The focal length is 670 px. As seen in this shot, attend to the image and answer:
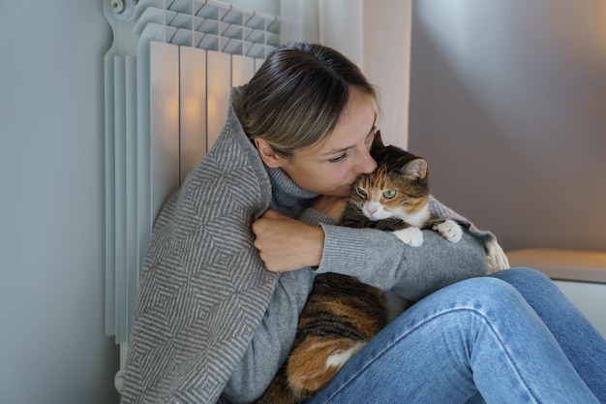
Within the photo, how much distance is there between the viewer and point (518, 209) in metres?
2.47

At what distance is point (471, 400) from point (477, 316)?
0.25 metres

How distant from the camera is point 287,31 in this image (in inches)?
62.4

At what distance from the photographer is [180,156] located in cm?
135

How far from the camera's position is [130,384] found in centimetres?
119

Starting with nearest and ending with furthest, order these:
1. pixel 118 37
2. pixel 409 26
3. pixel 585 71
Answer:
1. pixel 118 37
2. pixel 409 26
3. pixel 585 71

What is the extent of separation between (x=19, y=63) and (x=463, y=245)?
872 mm

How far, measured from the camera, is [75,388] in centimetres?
135

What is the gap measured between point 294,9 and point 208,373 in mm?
897

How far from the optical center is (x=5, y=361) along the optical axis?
1209 mm

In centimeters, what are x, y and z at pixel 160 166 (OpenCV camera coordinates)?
(-27, -7, 129)

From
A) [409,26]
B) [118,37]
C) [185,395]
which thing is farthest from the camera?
[409,26]

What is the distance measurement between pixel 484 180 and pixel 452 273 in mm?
1324

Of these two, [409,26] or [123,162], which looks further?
[409,26]

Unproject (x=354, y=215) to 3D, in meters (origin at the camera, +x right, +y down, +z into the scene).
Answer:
(0.10, 0.03, 1.32)

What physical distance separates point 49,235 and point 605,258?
166cm

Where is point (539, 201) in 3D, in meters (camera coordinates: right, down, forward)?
(0.86, 0.00, 2.43)

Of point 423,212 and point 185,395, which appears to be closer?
point 185,395

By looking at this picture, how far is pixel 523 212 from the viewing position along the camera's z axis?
2463 millimetres

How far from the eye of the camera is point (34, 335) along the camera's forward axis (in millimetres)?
1254

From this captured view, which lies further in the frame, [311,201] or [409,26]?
[409,26]

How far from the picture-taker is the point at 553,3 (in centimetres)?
234

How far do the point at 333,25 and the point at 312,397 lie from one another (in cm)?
90
